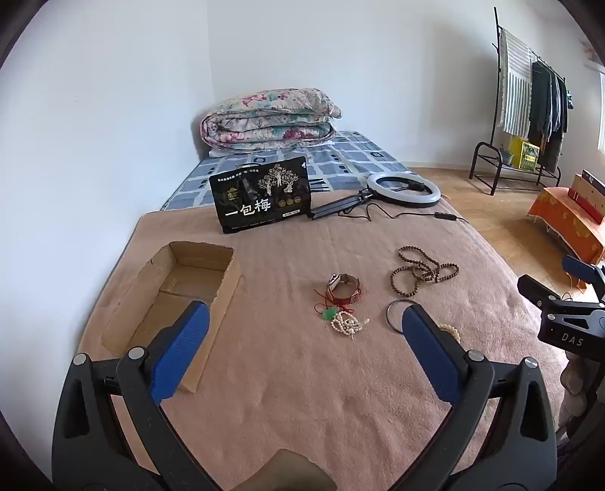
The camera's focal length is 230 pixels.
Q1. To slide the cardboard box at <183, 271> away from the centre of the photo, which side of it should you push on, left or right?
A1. right

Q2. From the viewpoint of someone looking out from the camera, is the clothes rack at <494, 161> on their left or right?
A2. right

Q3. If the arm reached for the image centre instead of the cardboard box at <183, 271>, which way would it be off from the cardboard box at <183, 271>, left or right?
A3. right

